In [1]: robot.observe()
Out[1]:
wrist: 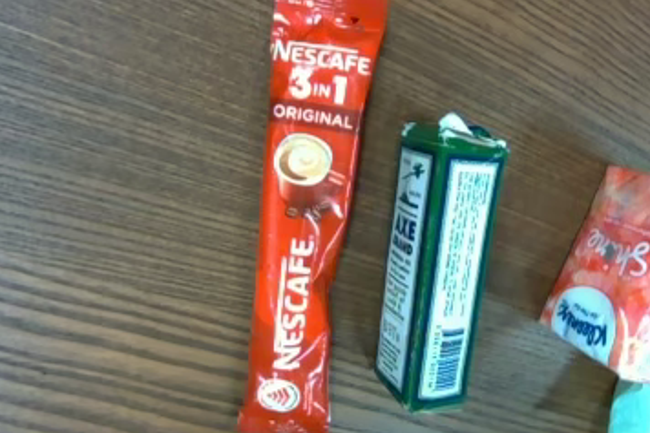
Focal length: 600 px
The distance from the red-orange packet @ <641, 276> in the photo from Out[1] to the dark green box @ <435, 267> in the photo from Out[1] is 0.08 m.
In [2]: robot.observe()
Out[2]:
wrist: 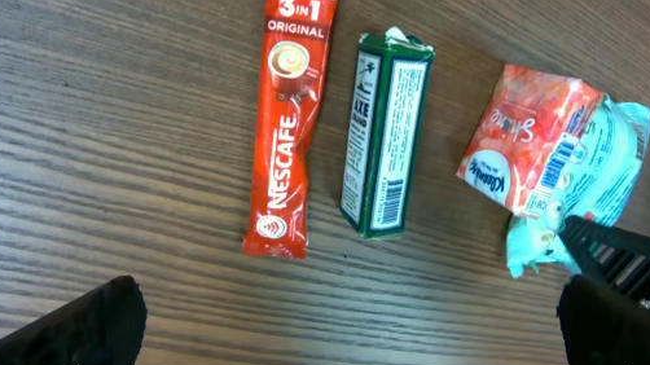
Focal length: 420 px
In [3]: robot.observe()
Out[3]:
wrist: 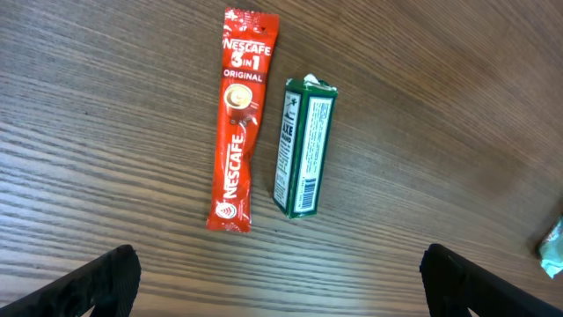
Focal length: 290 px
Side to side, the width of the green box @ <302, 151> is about 0.03 m.
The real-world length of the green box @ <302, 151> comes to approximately 0.10 m.
